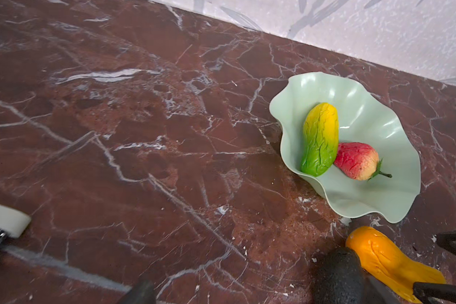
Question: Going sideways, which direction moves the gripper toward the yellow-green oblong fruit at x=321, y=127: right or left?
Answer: right

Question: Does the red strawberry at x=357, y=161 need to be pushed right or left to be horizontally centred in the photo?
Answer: left

